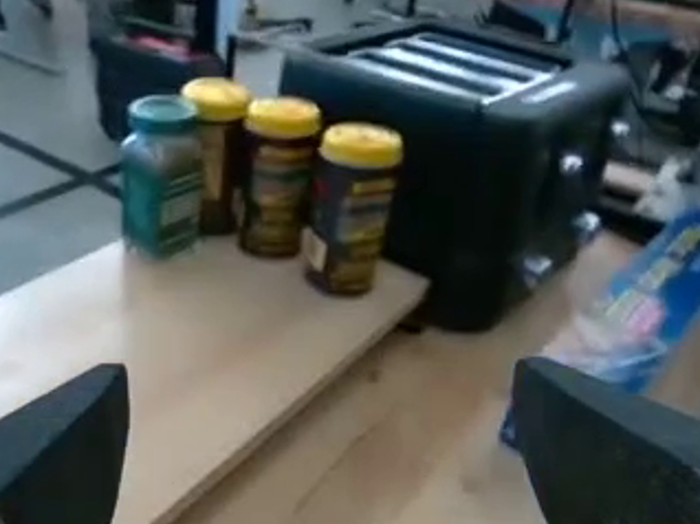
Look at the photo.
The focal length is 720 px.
Should a gripper that must stay clear of the yellow-lidded jar located at x=282, y=117 avoid moving right from the green-lidded jar located at x=161, y=153, as seen by the camera?
yes

Is the right half of the image free of the green-lidded jar located at x=161, y=153?
yes

